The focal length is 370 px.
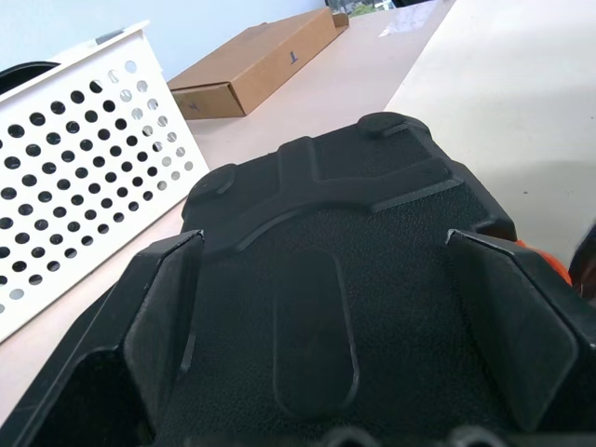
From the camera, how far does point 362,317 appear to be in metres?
0.094

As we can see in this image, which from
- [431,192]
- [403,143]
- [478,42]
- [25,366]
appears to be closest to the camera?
[431,192]

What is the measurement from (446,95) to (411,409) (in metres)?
0.273

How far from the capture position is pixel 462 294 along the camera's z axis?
90 millimetres

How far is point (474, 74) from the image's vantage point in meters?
0.301

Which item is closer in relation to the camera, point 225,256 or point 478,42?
point 225,256

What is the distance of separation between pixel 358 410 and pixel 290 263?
0.051m

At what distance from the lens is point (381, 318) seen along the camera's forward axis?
0.303ft

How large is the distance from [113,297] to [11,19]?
0.656 metres

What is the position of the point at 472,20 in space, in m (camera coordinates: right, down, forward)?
(0.187, -0.221, 0.396)

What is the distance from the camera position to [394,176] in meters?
0.136

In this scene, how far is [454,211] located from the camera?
0.364 feet

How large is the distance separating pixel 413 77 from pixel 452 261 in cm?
28.6

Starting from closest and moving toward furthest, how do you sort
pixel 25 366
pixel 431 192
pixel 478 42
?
1. pixel 431 192
2. pixel 25 366
3. pixel 478 42

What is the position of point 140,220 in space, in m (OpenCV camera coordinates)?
(-0.128, -0.003, 0.293)

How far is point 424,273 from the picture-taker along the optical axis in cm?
9.9

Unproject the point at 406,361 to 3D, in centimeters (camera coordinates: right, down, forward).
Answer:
(2.4, 3.1, 8.3)

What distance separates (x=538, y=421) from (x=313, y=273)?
6.3 centimetres

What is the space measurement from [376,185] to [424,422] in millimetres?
82

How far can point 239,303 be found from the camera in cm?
11.2

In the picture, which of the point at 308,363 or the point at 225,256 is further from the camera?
the point at 225,256

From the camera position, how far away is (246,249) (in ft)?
0.439

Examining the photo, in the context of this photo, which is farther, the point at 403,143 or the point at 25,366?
the point at 25,366
